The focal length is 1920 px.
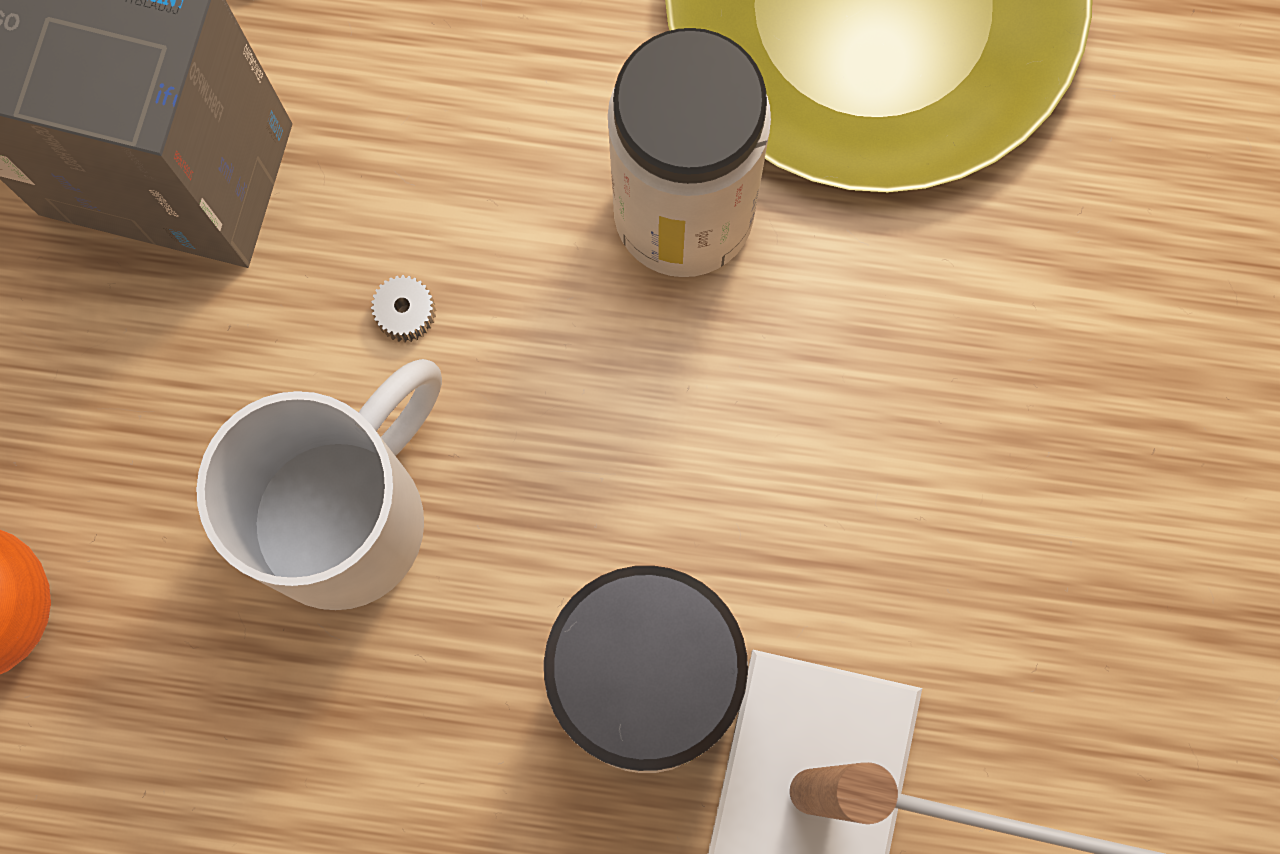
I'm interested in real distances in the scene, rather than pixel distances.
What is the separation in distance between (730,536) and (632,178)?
0.171m

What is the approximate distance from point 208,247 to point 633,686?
275 millimetres

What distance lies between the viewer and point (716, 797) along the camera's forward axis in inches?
31.15

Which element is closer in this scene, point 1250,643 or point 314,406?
point 314,406

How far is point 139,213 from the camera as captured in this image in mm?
783

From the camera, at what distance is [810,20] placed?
849mm

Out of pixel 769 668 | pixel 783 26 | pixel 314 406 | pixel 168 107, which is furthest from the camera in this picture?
pixel 783 26

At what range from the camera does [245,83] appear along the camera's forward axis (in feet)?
2.499

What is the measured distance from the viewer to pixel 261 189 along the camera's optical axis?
822mm

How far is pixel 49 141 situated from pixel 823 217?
0.324 meters

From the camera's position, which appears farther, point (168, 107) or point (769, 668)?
point (769, 668)

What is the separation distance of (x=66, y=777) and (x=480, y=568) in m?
0.190

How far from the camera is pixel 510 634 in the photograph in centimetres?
80.4

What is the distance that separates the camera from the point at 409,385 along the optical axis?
739 millimetres

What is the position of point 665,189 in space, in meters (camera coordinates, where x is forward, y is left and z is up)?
(0.712, -0.009, 0.088)

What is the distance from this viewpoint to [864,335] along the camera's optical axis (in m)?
0.827

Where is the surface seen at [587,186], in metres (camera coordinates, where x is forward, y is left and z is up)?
(0.840, 0.023, 0.105)
